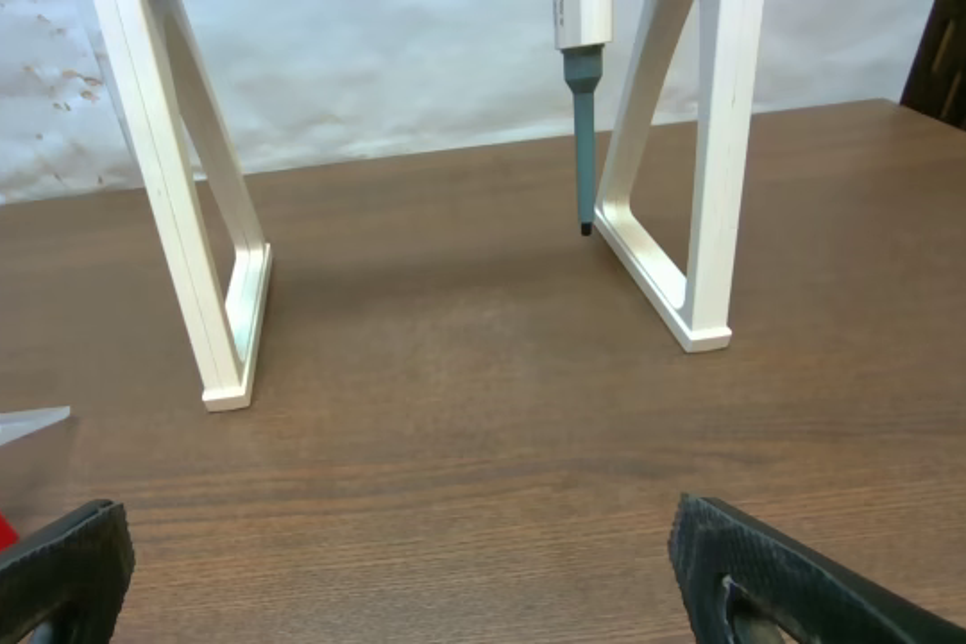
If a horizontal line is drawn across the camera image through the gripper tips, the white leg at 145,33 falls above it.
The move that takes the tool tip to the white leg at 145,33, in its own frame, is 0.120 meters left, 0.066 meters up and 0.217 meters forward.
